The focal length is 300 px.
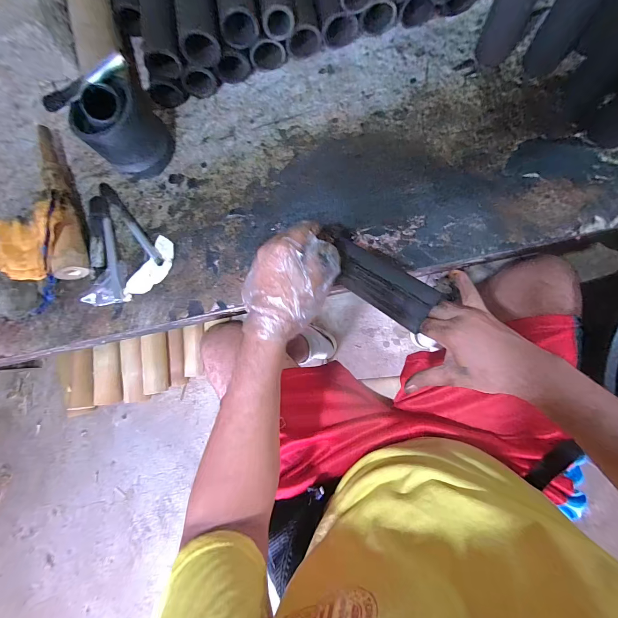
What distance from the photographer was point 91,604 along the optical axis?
1.004 m

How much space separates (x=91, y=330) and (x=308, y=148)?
46.0 cm

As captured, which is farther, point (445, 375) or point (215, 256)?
point (215, 256)

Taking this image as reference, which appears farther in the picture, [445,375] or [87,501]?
[87,501]

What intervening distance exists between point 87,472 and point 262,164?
1.193m

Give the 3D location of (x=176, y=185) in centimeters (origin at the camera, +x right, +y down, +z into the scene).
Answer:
(-22.0, -20.6, 50.3)

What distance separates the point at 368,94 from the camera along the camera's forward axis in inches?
18.58

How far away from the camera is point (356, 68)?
48.1 cm

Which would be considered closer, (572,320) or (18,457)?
(572,320)

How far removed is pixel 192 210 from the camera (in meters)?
0.493

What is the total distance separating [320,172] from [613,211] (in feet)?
1.314

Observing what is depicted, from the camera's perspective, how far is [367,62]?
48.0 centimetres

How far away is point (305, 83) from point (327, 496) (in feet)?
2.066

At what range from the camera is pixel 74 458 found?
1055mm

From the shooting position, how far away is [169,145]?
50.3 cm

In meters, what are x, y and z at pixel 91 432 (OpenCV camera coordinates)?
(-0.758, 0.431, 1.053)

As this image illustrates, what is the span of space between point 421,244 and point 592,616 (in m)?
0.374

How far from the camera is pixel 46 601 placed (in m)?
1.010

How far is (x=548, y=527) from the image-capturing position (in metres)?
0.246

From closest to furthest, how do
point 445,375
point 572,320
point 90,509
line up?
point 445,375 < point 572,320 < point 90,509

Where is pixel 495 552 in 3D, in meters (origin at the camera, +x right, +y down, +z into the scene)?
(0.145, 0.189, 0.235)

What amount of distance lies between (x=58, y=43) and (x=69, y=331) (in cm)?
47.1

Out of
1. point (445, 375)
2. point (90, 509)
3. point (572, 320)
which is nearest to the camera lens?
point (445, 375)
